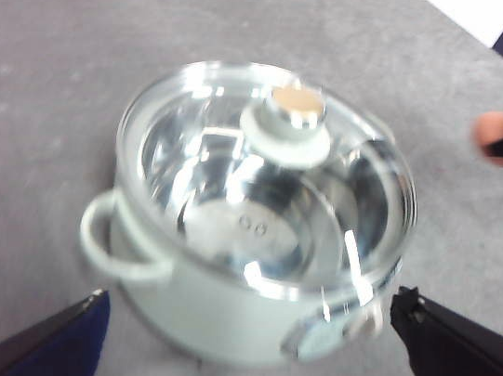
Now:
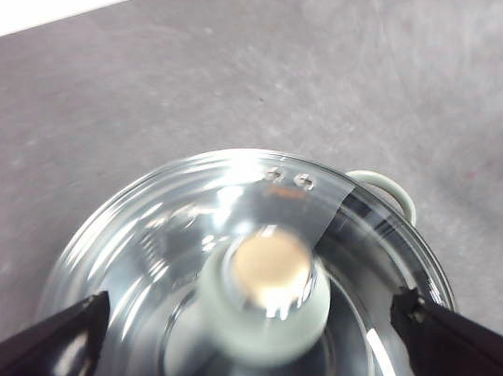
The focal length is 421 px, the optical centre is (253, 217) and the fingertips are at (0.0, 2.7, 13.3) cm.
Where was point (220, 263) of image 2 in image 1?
[262, 105]
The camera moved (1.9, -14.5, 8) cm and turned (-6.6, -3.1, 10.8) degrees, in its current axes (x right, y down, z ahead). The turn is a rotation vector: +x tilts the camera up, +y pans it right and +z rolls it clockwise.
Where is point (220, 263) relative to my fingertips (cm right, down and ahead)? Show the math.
In image 1: (262, 105)
Lens distortion: small
Corrected for the turn = (262, 105) rotated by (6.6, 3.1, -10.8) degrees = (259, 49)
Parallax in y = 49 - 263 = -214 px
Pixels from centre = 49 - 217 = -168 px
Depth = (focal length × move down - pixels from centre × move ahead) / parallax = (421 × (-14.5) - (-168) × 8) / (-214) = (-6104.5 - (-1344)) / (-214) = -4760.5 / (-214) = 22.2 cm
Right of the camera = (x - centre x) × depth / focal length = (220 - 253) × 22.2 / 421 = -1.7 cm
Down from the camera = (y - centre y) × depth / focal length = (263 - 217) × 22.2 / 421 = 2.4 cm
Offset = (right, down, depth) - fingertips = (-1.7, 2.4, 22.2) - (0.0, 2.7, 13.3) = (-1.7, -0.3, 8.9) cm
Between the fingers? no
